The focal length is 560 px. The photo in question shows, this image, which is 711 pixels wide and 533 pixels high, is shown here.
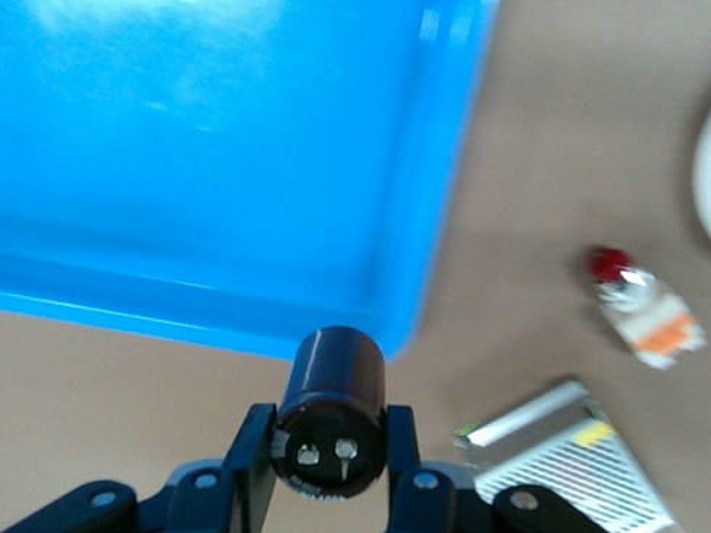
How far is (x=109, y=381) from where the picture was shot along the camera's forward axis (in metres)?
0.395

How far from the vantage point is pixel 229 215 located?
34.1 centimetres

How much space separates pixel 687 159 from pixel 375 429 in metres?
0.281

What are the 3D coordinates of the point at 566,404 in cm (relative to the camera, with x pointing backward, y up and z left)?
(-36.9, -9.0, -13.8)

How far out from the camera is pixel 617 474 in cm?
36.6

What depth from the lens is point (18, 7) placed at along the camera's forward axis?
11.72 inches

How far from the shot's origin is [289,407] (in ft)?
0.463

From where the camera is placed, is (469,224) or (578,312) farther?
(578,312)

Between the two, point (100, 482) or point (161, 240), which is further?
point (161, 240)

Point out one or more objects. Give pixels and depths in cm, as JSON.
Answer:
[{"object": "capacitor", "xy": [328, 410], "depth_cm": 13.7}]

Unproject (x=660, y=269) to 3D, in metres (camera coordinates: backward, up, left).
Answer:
(-0.348, -0.002, -0.192)

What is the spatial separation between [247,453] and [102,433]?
33.1 cm

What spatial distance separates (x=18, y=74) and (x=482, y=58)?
0.259 metres

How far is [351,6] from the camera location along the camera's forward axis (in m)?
0.292

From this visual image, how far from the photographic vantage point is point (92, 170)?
0.333 meters

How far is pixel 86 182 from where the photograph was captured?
336mm

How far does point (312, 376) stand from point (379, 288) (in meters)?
0.202
